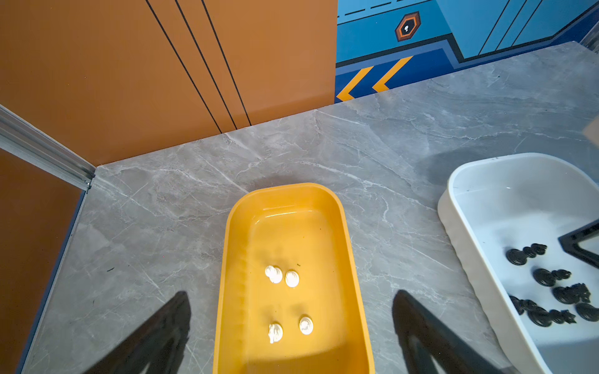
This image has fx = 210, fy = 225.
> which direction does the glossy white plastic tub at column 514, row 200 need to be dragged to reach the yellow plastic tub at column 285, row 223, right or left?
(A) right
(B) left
(B) left
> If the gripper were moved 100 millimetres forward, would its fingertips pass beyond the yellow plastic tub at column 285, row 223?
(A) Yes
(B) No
(B) No
